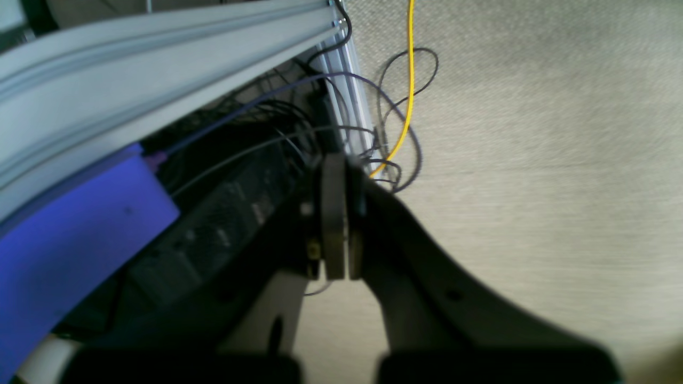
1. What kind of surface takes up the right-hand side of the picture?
A plain, pale beige-grey surface
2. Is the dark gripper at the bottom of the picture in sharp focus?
No, the dark gripper looks blurry.
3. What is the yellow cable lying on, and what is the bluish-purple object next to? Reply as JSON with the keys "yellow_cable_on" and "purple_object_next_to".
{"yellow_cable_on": "pale beige-grey surface", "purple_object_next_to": "silvery metal rail"}
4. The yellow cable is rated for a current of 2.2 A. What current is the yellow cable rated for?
2.2 A
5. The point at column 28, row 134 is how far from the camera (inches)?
4.9
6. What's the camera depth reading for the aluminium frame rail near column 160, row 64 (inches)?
7.0
